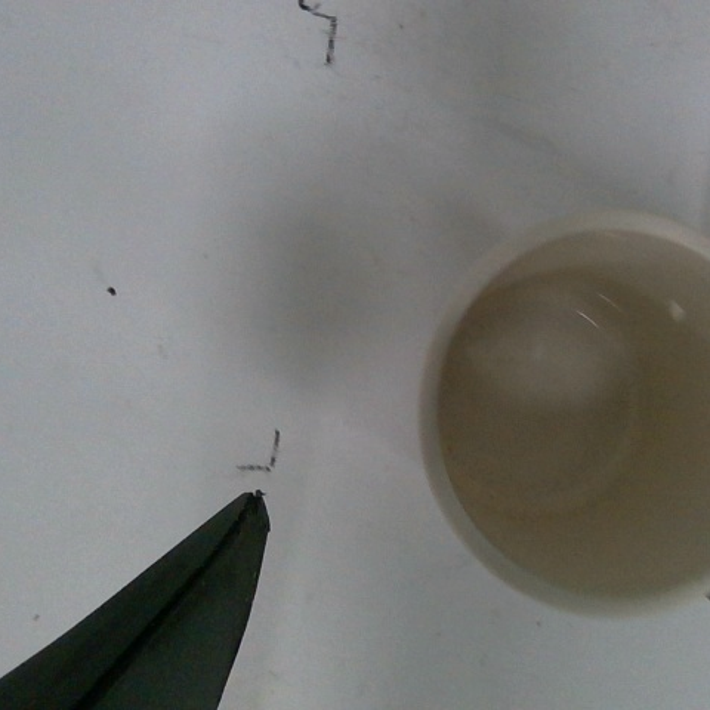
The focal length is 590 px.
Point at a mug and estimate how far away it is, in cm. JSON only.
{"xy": [613, 385], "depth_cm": 22.1}
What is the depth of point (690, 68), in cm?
23.1
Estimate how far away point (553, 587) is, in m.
0.130
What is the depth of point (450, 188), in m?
0.218
